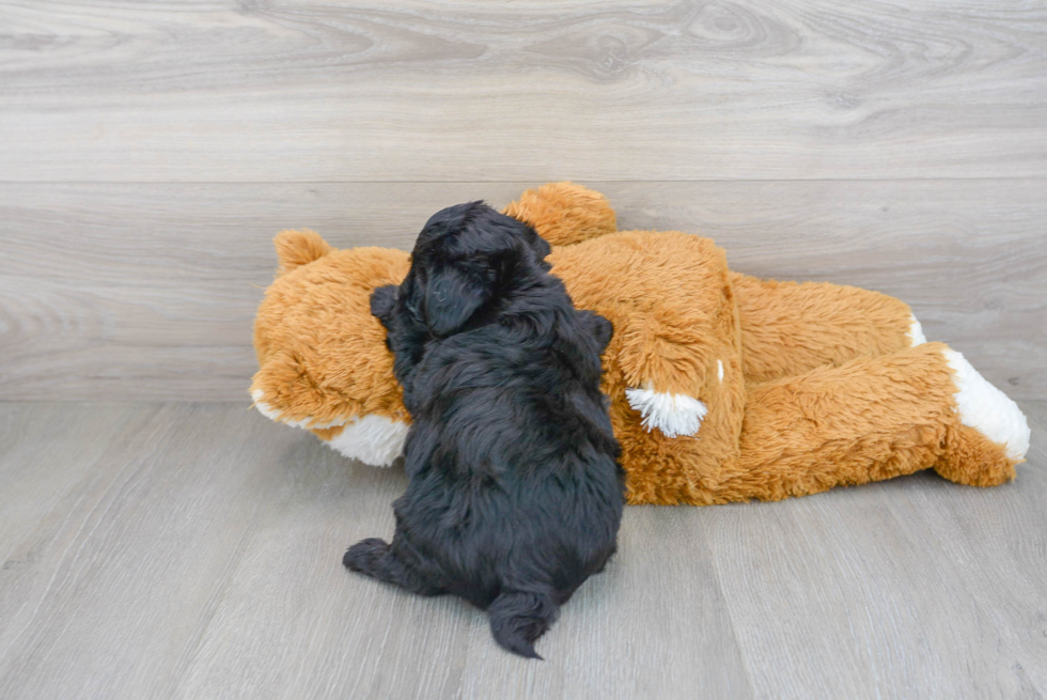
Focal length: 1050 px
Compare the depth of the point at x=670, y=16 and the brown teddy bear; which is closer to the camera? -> the brown teddy bear
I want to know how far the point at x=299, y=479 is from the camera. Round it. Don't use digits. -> eighty-two centimetres
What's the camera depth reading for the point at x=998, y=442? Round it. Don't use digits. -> seventy-five centimetres
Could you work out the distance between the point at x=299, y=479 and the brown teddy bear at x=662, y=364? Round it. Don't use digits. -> thirty-one centimetres
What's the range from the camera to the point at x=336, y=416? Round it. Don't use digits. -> seventy-four centimetres
